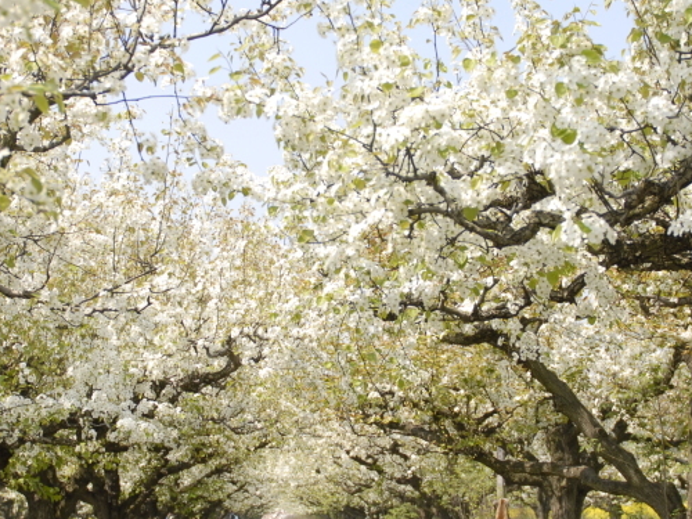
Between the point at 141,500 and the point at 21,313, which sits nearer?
the point at 21,313

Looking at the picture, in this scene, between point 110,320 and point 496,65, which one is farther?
point 110,320

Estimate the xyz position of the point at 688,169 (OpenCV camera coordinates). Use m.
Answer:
(2.47, -0.65, 6.66)

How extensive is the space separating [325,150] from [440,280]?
88.8 inches

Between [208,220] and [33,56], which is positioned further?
[208,220]

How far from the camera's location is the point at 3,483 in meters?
15.2

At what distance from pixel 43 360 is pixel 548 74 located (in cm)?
1114

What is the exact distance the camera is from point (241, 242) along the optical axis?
63.0 ft

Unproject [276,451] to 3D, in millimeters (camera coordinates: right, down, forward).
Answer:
(-3000, 8264, 39140)

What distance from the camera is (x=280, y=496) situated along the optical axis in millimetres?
67135

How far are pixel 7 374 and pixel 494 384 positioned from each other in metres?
8.80

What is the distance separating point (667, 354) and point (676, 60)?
11450 millimetres

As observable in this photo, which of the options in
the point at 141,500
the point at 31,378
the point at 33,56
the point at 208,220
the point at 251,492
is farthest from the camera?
the point at 251,492

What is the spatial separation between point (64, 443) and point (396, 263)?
7.90 m

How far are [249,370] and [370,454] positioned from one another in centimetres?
1027

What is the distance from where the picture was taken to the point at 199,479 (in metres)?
30.3

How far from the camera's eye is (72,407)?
1334cm

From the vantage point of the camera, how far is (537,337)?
13.9 meters

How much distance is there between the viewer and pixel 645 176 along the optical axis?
691 cm

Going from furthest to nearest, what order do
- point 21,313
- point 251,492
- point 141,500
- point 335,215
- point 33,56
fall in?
point 251,492 > point 141,500 > point 21,313 > point 335,215 > point 33,56

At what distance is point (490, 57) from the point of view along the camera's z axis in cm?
756

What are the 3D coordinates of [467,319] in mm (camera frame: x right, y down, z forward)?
(1467, 726, 11129)

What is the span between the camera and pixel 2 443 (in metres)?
14.3
